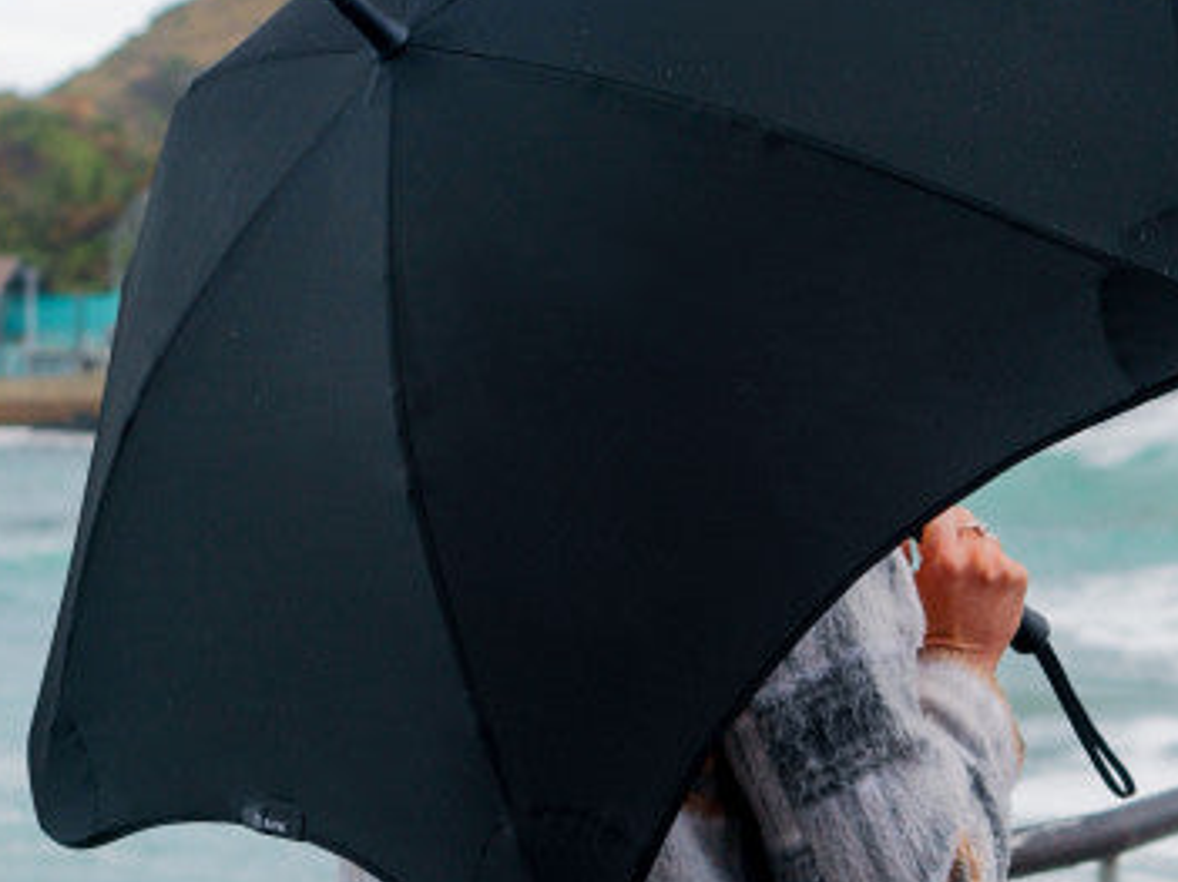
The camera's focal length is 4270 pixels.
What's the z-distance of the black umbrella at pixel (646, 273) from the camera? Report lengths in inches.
94.3
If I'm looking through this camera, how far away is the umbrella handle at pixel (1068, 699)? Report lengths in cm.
280.5
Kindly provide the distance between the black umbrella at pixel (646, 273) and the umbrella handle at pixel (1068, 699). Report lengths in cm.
56.1
